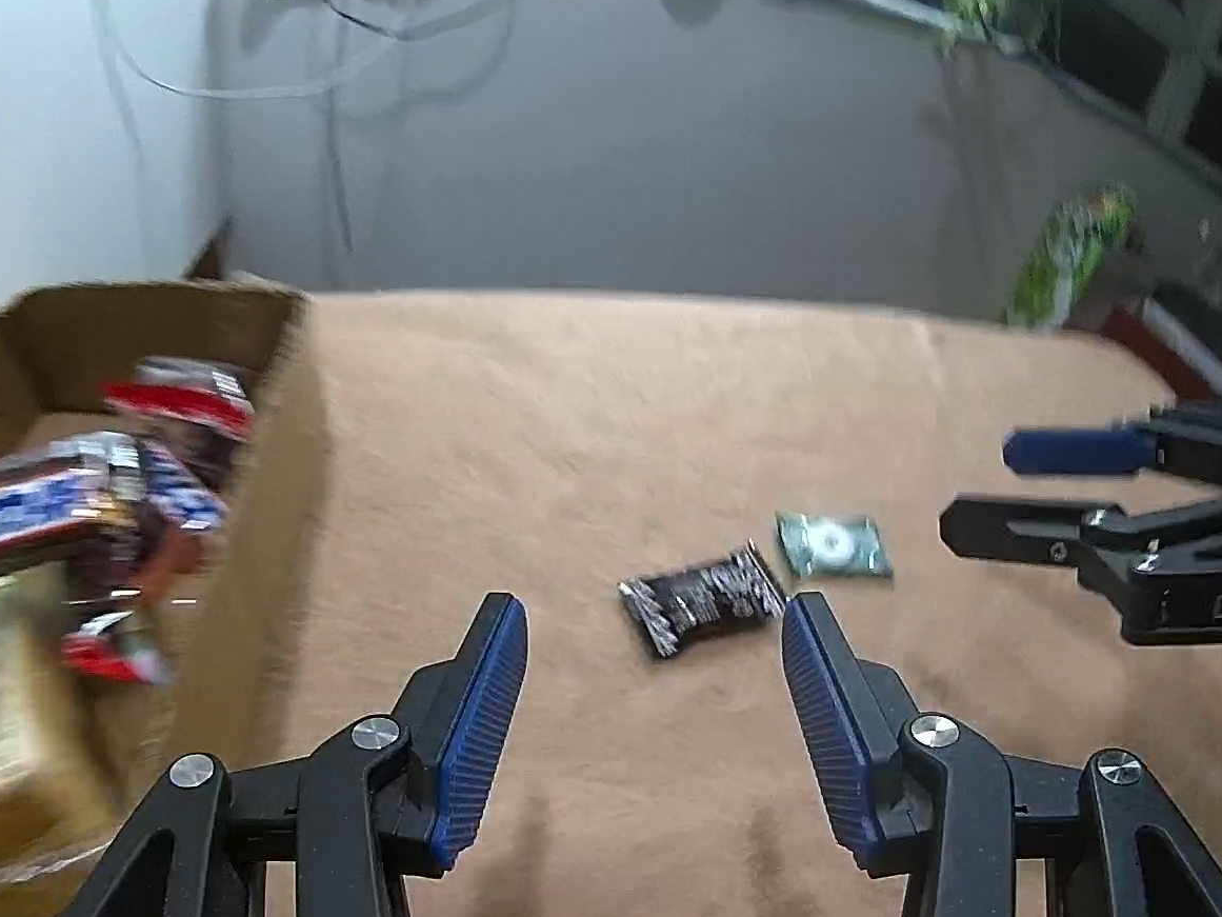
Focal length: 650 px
Prompt: Which is the closer of the two, the green bag seen at [1072, 254] or the green packet seen at [835, 547]?
(A) the green bag
(B) the green packet
Response: B

Prompt: Which is the closer of the two, the cardboard box seen at [245, 479] or the black snack packet seen at [701, 601]?
(A) the cardboard box
(B) the black snack packet
Response: A

Prompt: How far should the jaws open to grab the black snack packet seen at [701, 601]?
(A) 4.8 cm
(B) 2.4 cm
Response: B

